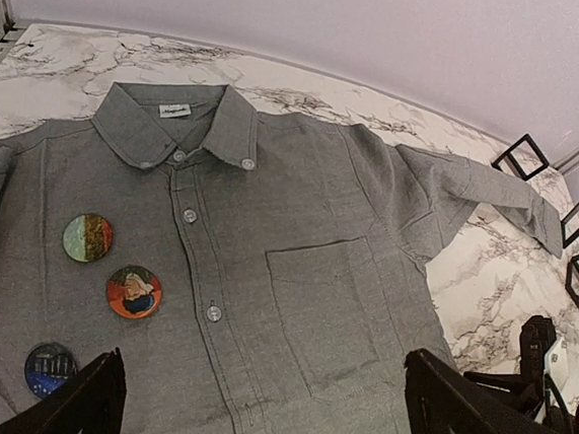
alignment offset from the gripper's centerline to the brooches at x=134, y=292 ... Left: 102 mm, then down: 87 mm.
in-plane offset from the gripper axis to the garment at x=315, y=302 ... Right: 47 mm, then down: 120 mm.
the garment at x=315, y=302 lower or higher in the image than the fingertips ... Higher.
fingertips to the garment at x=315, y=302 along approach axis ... 165 mm.
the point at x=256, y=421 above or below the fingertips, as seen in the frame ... Below.
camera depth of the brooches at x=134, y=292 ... 253 mm.
